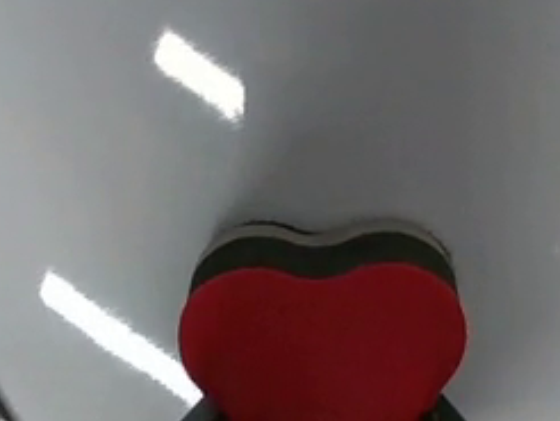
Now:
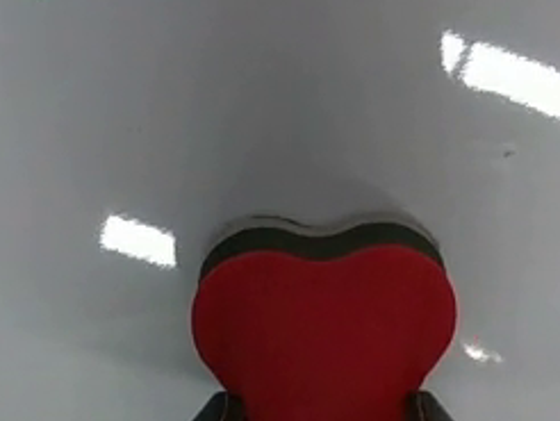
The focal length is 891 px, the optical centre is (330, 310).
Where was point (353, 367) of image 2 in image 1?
moved
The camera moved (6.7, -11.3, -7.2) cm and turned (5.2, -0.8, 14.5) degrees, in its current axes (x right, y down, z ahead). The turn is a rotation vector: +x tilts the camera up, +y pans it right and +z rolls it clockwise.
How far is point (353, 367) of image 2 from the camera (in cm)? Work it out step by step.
Match in image 1: it moved, so can't triangulate
Depth ≈ 12.8 cm
